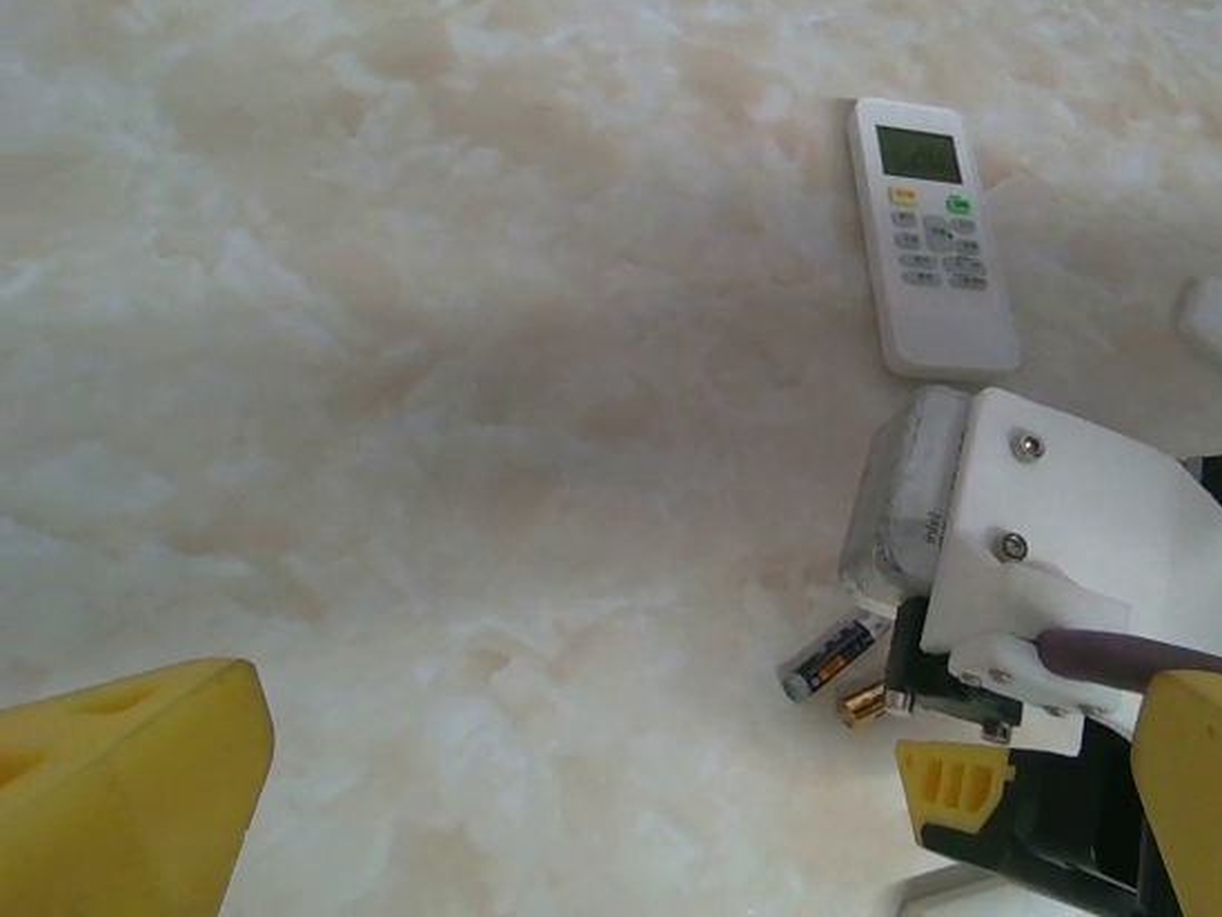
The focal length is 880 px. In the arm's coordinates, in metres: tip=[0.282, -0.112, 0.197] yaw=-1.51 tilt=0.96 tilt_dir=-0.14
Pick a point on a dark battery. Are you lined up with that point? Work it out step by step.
Dark battery: pixel (826, 657)
Spot straight below the gripper: (523, 791)
Gap right in the image ≈ 0.092 m
Gap up in the image ≈ 0.041 m
Image right, in the arm's axes = (cos(yaw), sin(yaw)) = (cos(-1.51), sin(-1.51)) = (0.061, -0.998)
Image up, in the arm's axes = (-sin(yaw), cos(yaw)) = (0.998, 0.061)
Move = gap right × image right + gap up × image up = 0.092 × (0.061, -0.998) + 0.041 × (0.998, 0.061) = (0.047, -0.089) m
New position = tip + move = (0.282, -0.112) + (0.047, -0.089) = (0.329, -0.201) m
Length of the move = √(0.047² + (-0.089)²) = 0.101 m
Lined up (within 0.02 m)? 0.101 ≥ 0.02, so no
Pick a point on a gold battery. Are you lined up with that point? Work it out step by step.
Gold battery: pixel (864, 702)
Spot straight below the gripper: (523, 791)
Gap right in the image ≈ 0.105 m
Gap up in the image ≈ 0.028 m
Image right, in the arm's axes = (cos(yaw), sin(yaw)) = (cos(-1.51), sin(-1.51)) = (0.061, -0.998)
Image up, in the arm's axes = (-sin(yaw), cos(yaw)) = (0.998, 0.061)
Move = gap right × image right + gap up × image up = 0.105 × (0.061, -0.998) + 0.028 × (0.998, 0.061) = (0.034, -0.103) m
New position = tip + move = (0.282, -0.112) + (0.034, -0.103) = (0.316, -0.215) m
Length of the move = √(0.034² + (-0.103)²) = 0.108 m
Lined up (within 0.02 m)? 0.108 ≥ 0.02, so no
